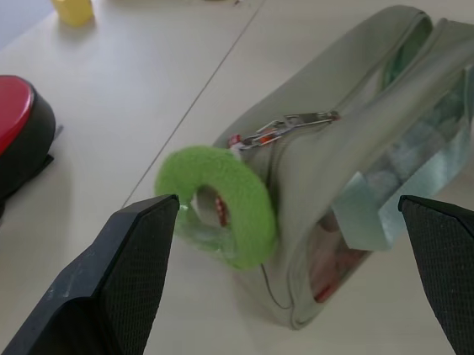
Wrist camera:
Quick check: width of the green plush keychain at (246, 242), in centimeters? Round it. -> Around 7cm across.
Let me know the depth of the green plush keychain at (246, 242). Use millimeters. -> Close to 164mm.
